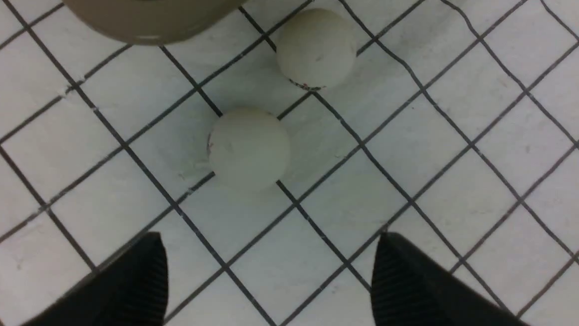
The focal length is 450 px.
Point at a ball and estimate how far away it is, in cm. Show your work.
Pixel: (250, 143)
Edge pixels: (207, 149), (290, 149)
Size in the image = 290 - 207 = 83 px
Physical size ≈ 4.0 cm
Distance = focal length * physical size / size in the image = 450 * 4.0 / 83 = 21.7 cm
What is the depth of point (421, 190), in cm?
24.2
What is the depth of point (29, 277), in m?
0.218
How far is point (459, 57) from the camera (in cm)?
25.8
